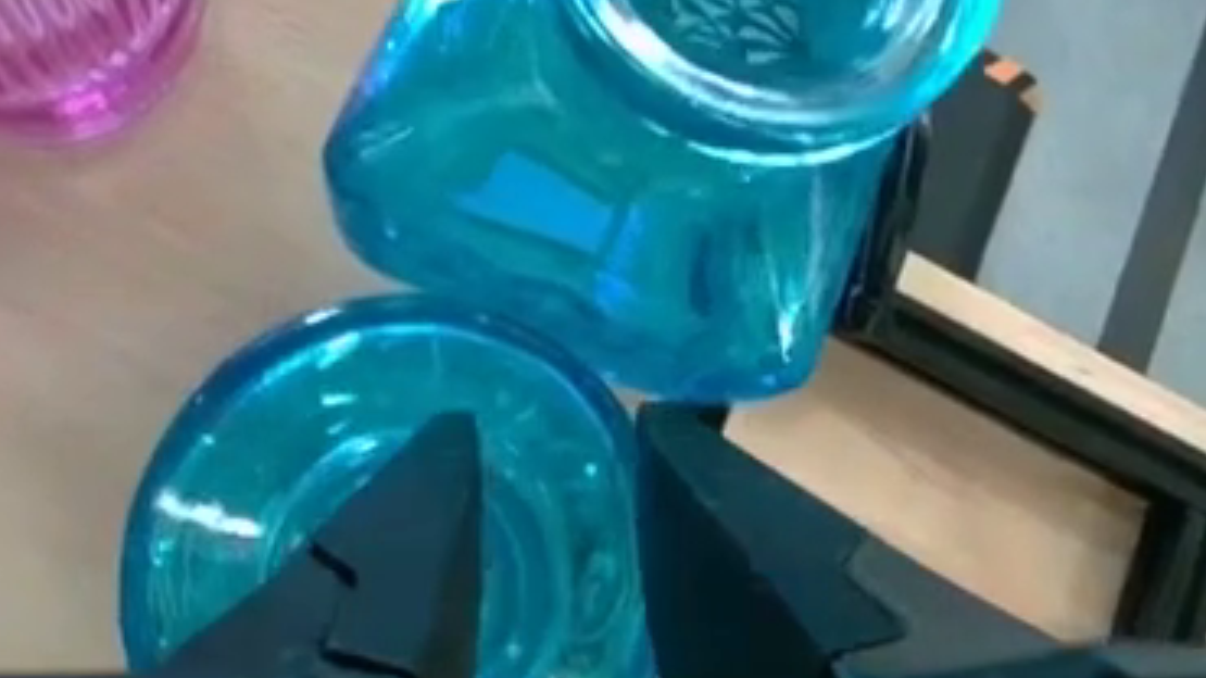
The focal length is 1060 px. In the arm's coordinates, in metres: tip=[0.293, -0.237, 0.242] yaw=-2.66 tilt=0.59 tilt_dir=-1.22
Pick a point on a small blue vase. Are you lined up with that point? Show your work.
Small blue vase: at (324, 396)
Spot straight below the gripper: (529, 458)
Error right in the picture ≈ -0.025 m
Error up in the picture ≈ 0.008 m
Picture right, in the arm's axes = (cos(yaw), sin(yaw)) = (cos(-2.66), sin(-2.66)) = (-0.886, -0.463)
Picture up, in the arm's axes = (-sin(yaw), cos(yaw)) = (0.463, -0.886)
Move = error right × picture right + error up × picture up = -0.025 × (-0.886, -0.463) + 0.008 × (0.463, -0.886) = (0.026, 0.004) m
Target = tip + move = (0.293, -0.237) + (0.026, 0.004) = (0.319, -0.233) m
Length of the move = √(0.026² + 0.004²) = 0.026 m
Lined up (within 0.02 m)? 0.026 ≥ 0.02, so no
